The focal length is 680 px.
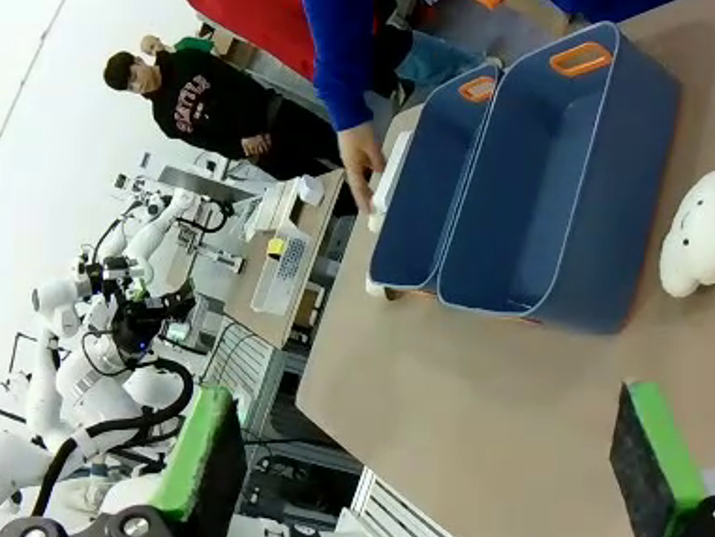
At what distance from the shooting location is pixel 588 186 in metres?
0.512

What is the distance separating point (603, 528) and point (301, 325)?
1.611 metres

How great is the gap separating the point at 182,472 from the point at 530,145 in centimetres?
66.1

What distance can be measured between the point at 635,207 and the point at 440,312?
1.202 feet

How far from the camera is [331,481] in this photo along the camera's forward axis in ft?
8.617

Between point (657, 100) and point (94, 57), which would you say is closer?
point (657, 100)

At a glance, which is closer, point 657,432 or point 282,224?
point 657,432

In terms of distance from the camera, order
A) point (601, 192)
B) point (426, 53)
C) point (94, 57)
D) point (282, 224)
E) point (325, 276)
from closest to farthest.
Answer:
point (601, 192), point (325, 276), point (282, 224), point (426, 53), point (94, 57)

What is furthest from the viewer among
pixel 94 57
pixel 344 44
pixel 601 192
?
pixel 94 57

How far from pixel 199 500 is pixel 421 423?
0.724 m

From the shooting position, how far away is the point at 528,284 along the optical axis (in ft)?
2.271

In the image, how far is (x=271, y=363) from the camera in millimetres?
2015

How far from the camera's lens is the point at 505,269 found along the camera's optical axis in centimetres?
70.9

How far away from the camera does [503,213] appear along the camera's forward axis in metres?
0.706

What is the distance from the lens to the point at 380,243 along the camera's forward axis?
2.883ft

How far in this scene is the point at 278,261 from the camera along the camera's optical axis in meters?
2.268

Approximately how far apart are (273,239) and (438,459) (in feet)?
5.631

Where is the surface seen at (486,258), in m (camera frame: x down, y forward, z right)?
(-0.010, 0.701, 0.135)

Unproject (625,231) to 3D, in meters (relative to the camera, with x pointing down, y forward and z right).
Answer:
(-0.028, 0.534, 0.222)

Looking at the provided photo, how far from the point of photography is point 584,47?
0.607m

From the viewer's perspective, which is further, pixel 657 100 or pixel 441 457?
pixel 441 457

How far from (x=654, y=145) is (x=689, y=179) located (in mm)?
44

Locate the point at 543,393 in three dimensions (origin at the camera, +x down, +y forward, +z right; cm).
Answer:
(12.0, 62.1, 17.4)
